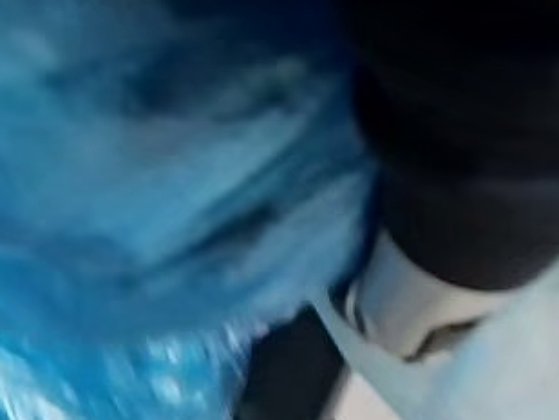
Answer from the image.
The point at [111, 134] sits 8.3 centimeters from the camera.
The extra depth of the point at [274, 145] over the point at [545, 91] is 2.5 centimeters.
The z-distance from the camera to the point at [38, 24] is 7.6 centimeters.
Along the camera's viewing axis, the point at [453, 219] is 7.2 centimeters out.
